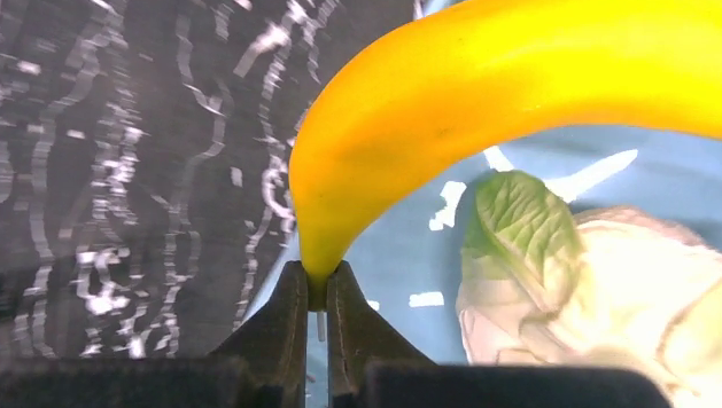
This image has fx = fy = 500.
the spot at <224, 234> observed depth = 28 cm
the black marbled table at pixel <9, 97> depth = 28 cm
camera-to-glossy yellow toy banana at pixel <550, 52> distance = 9 cm
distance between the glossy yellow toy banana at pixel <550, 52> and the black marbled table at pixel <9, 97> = 32 cm
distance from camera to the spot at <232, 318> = 29 cm
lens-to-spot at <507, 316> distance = 21 cm
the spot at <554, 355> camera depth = 19 cm
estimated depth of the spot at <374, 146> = 10 cm
